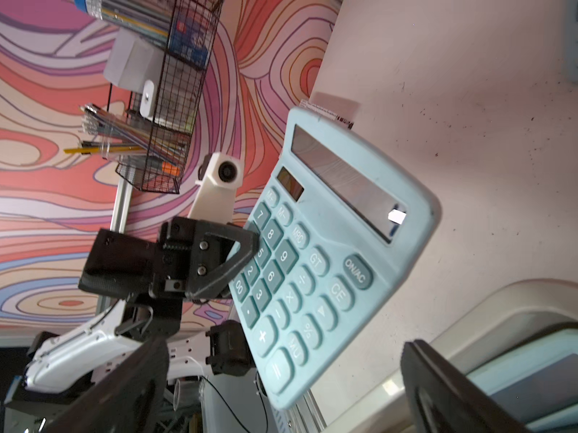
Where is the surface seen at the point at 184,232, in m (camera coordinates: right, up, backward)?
(-0.097, -0.014, -0.227)

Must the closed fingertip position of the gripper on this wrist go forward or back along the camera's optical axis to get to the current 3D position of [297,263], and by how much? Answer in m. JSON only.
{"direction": "forward", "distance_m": 0.059}

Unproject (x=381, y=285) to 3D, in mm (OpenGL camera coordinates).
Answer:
(42, -29, -109)

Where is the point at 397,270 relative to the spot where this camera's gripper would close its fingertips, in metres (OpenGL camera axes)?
(0.046, 0.029, -0.010)

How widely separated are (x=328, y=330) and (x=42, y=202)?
0.711 metres

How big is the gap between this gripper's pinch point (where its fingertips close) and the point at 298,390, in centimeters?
5.3

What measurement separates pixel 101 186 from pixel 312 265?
0.633 meters

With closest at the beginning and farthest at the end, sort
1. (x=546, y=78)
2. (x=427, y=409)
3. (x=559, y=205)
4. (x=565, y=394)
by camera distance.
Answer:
(x=427, y=409)
(x=565, y=394)
(x=559, y=205)
(x=546, y=78)

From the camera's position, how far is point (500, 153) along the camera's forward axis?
0.840ft

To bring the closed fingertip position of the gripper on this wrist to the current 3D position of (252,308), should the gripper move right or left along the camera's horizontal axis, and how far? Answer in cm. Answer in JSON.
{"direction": "left", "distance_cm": 2.7}

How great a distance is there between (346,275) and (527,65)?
307mm

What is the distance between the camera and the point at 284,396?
138 millimetres

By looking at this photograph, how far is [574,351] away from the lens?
0.116 metres

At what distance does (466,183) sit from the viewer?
10.97 inches

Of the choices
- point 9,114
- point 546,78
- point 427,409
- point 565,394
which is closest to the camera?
point 427,409

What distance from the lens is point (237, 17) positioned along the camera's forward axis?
563 mm

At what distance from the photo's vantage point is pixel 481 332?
132 millimetres

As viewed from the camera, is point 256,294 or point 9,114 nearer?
point 256,294

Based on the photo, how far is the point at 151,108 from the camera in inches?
16.28

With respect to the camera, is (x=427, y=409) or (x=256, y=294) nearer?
(x=427, y=409)

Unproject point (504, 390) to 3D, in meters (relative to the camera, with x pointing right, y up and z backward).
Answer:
(0.129, -0.098, -0.146)

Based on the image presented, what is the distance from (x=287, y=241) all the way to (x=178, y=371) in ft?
1.353

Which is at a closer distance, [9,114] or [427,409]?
[427,409]

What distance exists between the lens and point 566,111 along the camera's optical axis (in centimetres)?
21.9

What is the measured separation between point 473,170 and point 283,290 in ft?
0.858

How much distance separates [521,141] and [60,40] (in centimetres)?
74.7

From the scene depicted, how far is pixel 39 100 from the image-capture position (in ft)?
1.577
